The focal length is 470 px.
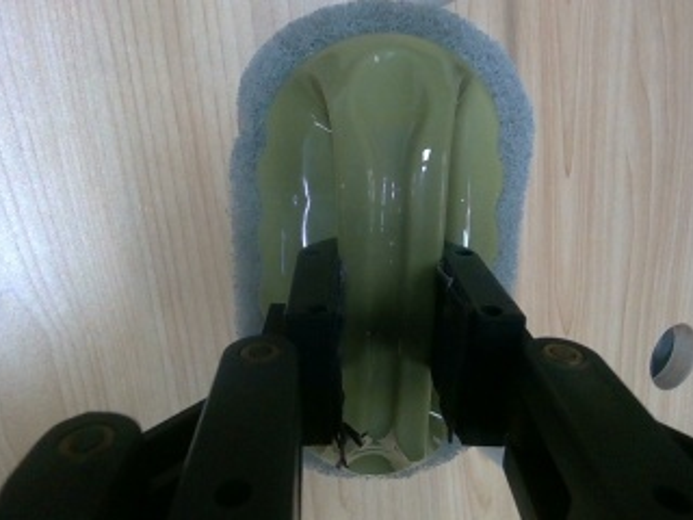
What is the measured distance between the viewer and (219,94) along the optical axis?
19.2 centimetres

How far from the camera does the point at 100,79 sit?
0.175 meters

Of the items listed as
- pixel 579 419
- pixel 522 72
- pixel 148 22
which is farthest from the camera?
pixel 522 72

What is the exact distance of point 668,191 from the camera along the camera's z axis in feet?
1.007

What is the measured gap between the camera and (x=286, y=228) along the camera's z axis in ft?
0.357

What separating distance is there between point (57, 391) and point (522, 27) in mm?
278

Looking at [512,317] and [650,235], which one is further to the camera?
[650,235]

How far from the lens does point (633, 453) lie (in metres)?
0.054

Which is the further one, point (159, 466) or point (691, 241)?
point (691, 241)

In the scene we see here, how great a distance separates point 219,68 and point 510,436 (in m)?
0.174

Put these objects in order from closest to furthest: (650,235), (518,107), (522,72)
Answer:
(518,107) → (522,72) → (650,235)

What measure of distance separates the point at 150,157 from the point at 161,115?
0.055ft

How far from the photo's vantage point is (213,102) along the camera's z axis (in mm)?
192

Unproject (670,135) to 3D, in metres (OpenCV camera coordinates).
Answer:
(0.204, -0.078, 0.299)

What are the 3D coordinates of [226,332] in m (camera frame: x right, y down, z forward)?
(-0.055, 0.033, 0.212)

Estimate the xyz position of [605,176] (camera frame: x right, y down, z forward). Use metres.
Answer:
(0.155, -0.050, 0.284)

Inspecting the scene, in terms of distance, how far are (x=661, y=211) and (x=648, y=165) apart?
34 millimetres

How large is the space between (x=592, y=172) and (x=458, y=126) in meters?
0.217

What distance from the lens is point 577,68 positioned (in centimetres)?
26.1

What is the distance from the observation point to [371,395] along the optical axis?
98 millimetres

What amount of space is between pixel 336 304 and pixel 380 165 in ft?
0.099

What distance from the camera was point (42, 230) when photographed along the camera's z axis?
0.580ft

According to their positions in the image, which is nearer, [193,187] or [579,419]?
[579,419]
